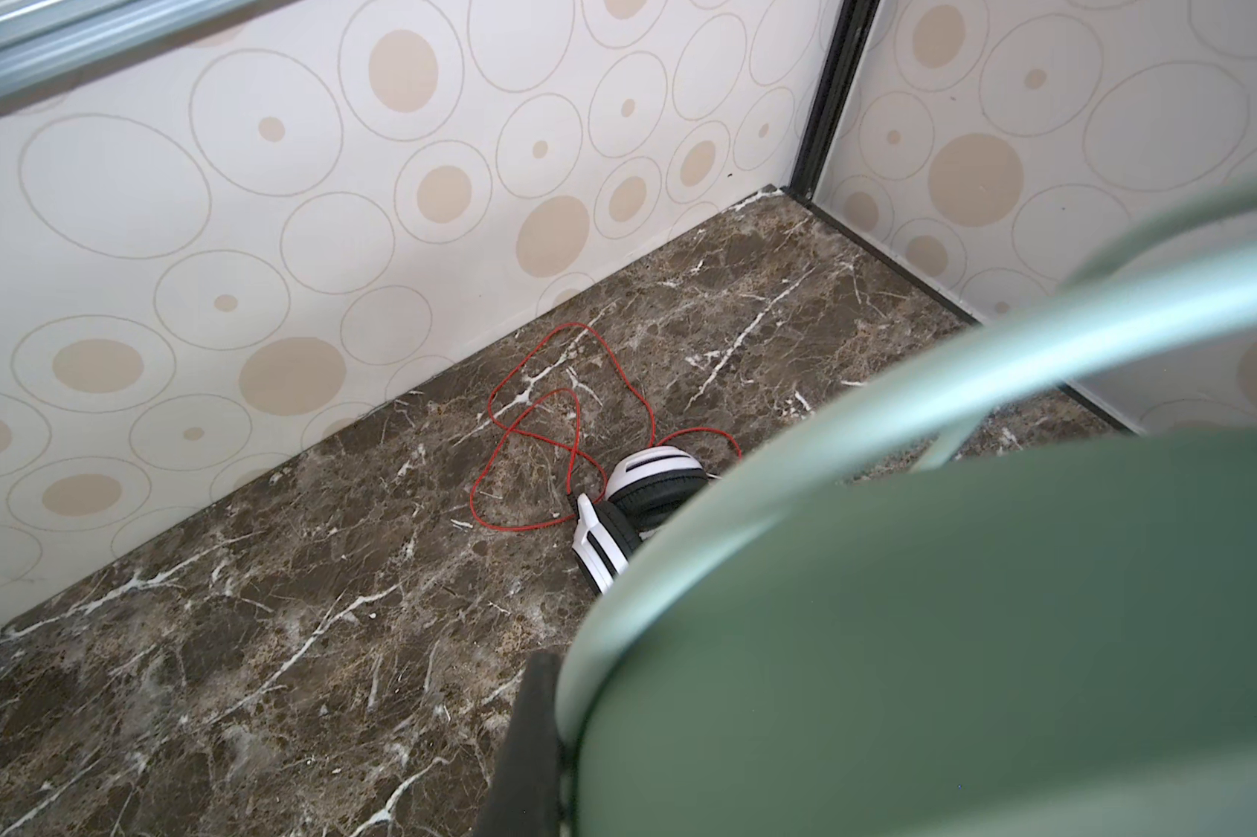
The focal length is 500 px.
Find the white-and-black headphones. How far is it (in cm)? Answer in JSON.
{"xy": [660, 476], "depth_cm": 44.4}
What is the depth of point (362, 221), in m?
0.476
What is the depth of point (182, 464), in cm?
54.2
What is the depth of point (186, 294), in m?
0.433
